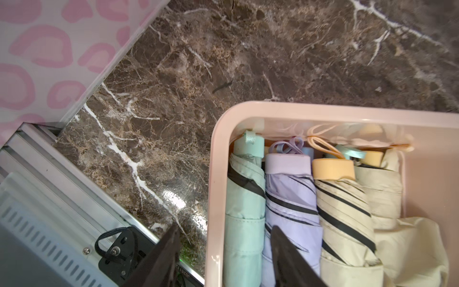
**Question:** Scanning the camera image from right to left, does the lilac umbrella at (290,193) show up earlier than the gripper?
**Answer:** Yes.

**Question:** Drawing a vertical line through the cream striped umbrella at (342,206), how many of the mint umbrella at (244,198) and the cream striped umbrella at (342,206) lie strictly to its left in the picture: none or one?
**Answer:** One.

**Question:** Suppose something hits the plain cream umbrella at (382,193) on the side opposite the mint umbrella at (244,198). Does the plain cream umbrella at (382,193) move left or right in the image?
**Answer:** Left.

**Question:** Sweeping your gaze from the left side of the picture, which of the lilac umbrella at (290,193) or the plain cream umbrella at (382,193) would you notice earlier?
**Answer:** The lilac umbrella.

**Question:** To reach the cream striped umbrella at (342,206) from the image centre, should the gripper move towards or away from the image's right edge?
**Answer:** Towards.

